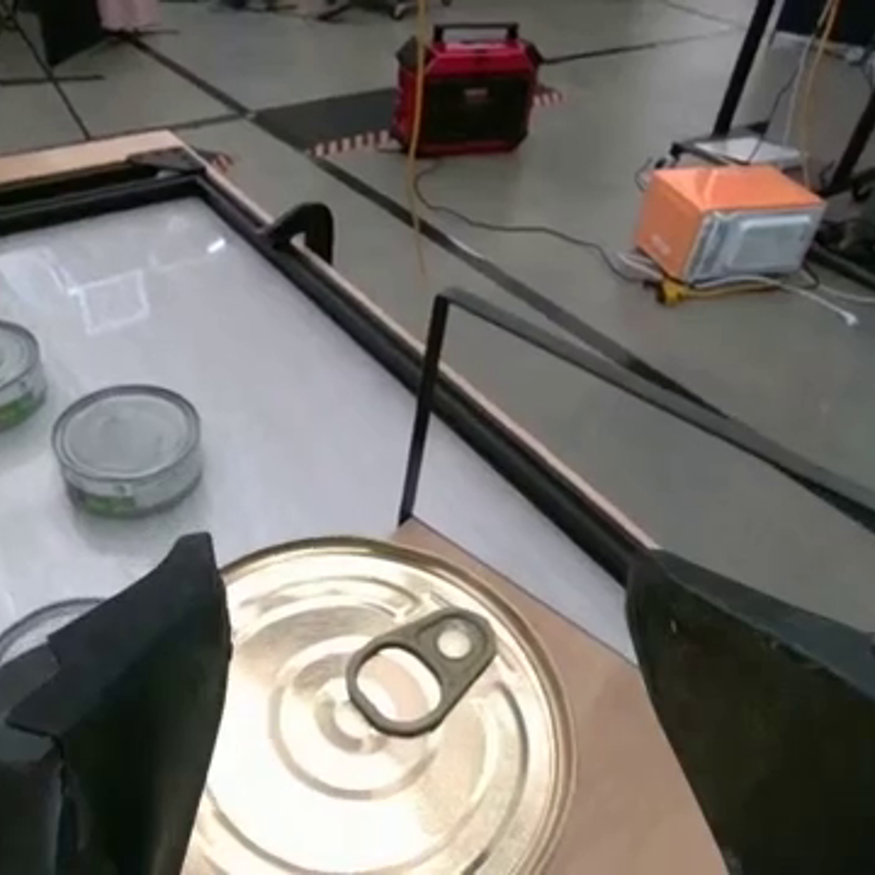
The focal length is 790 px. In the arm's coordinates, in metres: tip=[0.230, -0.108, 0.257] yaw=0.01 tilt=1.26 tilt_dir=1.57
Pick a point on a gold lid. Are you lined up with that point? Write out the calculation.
Gold lid: at (390, 701)
Spot straight below the gripper: (405, 764)
Offset right in the picture ≈ -0.002 m
Offset up in the picture ≈ 0.013 m
Picture right, in the arm's axes = (cos(yaw), sin(yaw)) = (cos(0.01), sin(0.01)) = (1.000, 0.010)
Picture up, in the arm's axes = (-sin(yaw), cos(yaw)) = (-0.010, 1.000)
Move = offset right × picture right + offset up × picture up = -0.002 × (1.000, 0.010) + 0.013 × (-0.010, 1.000) = (-0.002, 0.013) m
Goal = tip + move = (0.230, -0.108) + (-0.002, 0.013) = (0.228, -0.095) m
Length of the move = √((-0.002)² + 0.013²) = 0.013 m
Lined up (within 0.02 m)? 0.013 < 0.02, so yes
